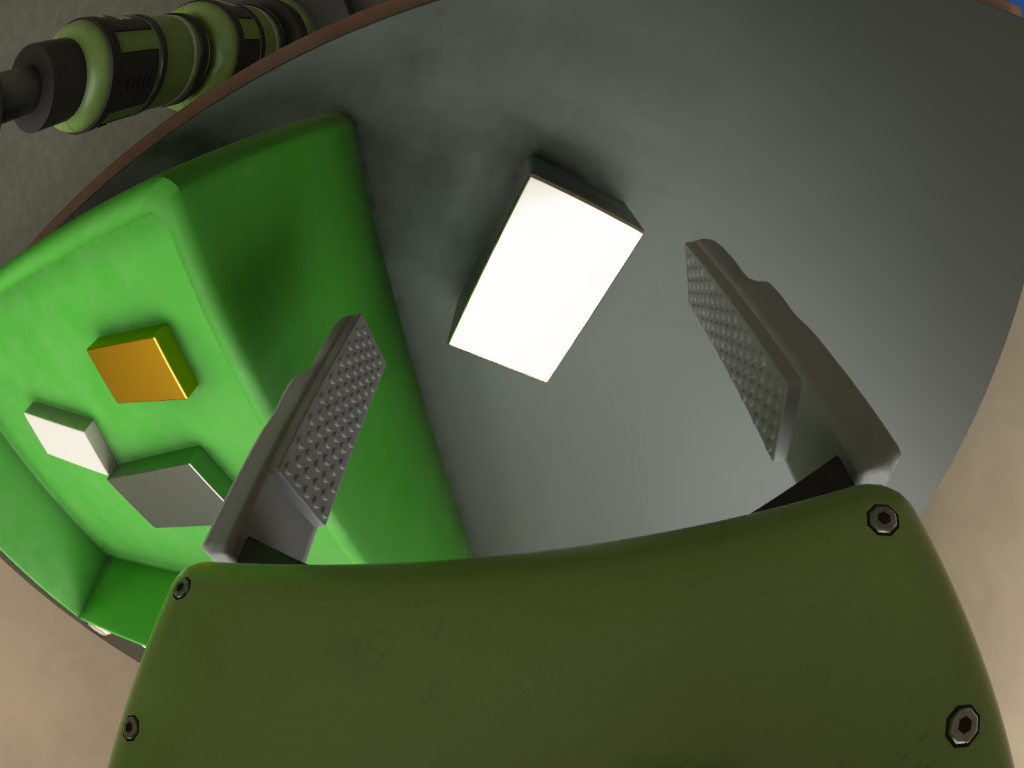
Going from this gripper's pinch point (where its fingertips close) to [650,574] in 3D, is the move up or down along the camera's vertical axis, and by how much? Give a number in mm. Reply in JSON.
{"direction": "down", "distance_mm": 44}

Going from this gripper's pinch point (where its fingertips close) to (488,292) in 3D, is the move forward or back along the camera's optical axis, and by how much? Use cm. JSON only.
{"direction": "forward", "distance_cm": 7.6}

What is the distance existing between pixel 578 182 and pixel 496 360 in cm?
10.3

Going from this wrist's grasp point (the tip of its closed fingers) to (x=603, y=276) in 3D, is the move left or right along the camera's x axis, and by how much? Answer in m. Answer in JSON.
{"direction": "right", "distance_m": 0.040}

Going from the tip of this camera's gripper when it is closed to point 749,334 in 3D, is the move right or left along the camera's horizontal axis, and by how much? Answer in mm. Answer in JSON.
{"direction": "right", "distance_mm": 47}

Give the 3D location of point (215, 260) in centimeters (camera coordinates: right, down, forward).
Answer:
(-8.5, -3.5, 11.0)

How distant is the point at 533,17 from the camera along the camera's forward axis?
0.177 metres

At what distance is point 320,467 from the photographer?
0.108 metres

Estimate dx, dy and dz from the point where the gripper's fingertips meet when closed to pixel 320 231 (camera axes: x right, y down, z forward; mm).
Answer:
(-85, -40, 33)

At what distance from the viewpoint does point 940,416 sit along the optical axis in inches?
13.07

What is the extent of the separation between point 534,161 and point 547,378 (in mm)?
115

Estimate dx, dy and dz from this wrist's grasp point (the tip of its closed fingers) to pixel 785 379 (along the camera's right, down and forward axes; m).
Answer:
(0.047, 0.024, -0.069)

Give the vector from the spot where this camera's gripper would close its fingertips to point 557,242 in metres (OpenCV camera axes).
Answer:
(0.017, -0.040, 0.059)

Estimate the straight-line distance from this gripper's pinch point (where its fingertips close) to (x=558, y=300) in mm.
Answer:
82

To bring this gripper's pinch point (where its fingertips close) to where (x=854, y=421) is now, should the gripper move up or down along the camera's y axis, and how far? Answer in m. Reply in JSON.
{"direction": "down", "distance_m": 0.031}

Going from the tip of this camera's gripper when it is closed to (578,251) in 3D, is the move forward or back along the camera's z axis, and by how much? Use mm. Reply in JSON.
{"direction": "forward", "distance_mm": 62}

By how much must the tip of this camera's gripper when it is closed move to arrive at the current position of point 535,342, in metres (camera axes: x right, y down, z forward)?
(0.008, 0.003, 0.094)

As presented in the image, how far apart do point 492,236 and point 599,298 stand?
2.44 inches

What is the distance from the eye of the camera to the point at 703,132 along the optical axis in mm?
209

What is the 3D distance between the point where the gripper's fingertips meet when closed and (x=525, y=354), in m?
0.099
